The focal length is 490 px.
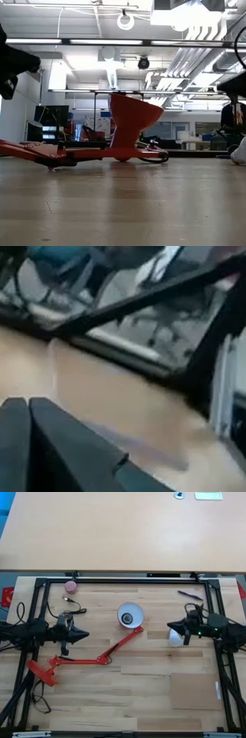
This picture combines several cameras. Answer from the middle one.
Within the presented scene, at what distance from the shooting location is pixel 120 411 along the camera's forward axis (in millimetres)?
623

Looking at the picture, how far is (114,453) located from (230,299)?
0.711 metres

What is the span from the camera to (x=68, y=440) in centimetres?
8.4

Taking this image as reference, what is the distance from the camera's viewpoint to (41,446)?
8.7cm

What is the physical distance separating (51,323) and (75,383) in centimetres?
13.9

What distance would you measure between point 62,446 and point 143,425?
540 millimetres

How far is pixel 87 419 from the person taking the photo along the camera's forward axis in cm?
55.7

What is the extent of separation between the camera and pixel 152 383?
78.9 cm

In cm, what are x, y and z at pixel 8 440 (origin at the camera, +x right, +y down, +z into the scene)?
(-1.9, 1.2, 8.1)

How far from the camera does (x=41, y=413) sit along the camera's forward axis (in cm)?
9.7

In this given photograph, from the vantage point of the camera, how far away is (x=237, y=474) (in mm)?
631

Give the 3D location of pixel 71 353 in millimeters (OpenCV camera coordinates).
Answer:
(-77, -23, 728)

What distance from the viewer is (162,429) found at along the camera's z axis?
642 millimetres

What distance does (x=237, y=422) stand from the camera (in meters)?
0.856

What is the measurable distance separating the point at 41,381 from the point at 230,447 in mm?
267

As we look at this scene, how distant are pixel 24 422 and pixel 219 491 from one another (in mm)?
503

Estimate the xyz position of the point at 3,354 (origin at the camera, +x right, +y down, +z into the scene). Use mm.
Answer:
(-151, -17, 608)
